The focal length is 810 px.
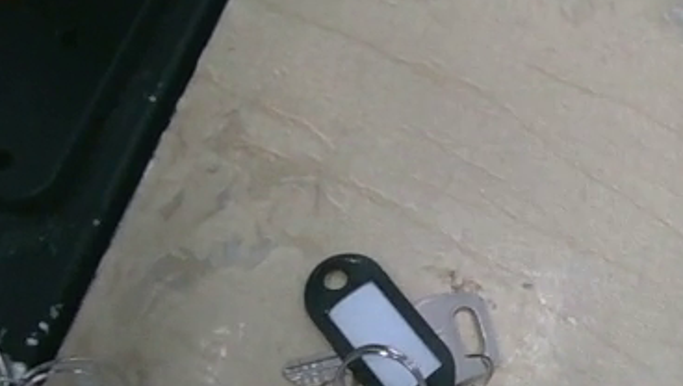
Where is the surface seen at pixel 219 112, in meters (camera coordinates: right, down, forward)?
(-0.033, -0.022, 0.243)

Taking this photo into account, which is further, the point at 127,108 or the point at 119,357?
the point at 127,108

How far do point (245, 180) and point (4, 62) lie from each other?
7.2 cm

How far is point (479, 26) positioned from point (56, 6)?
121 mm

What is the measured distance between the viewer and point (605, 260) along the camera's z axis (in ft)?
0.69

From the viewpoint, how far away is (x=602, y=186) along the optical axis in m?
0.22

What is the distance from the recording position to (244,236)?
22.3 cm

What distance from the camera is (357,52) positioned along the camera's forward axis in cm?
24.9

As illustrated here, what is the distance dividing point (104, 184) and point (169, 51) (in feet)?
0.15

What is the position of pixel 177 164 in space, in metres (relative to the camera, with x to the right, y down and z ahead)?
(-0.043, -0.007, 0.235)

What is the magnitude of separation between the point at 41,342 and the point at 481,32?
0.488 feet

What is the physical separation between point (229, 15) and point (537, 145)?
101mm

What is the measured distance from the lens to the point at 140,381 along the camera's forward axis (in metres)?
0.21

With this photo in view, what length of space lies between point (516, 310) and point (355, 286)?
4.2 cm

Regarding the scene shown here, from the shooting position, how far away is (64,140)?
0.749 ft

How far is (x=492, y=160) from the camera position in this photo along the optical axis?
0.746ft

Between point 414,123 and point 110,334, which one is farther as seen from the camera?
point 414,123

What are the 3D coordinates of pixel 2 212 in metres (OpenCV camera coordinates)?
(-0.085, 0.006, 0.227)

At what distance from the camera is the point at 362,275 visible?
0.692 ft

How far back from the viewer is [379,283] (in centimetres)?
20.9
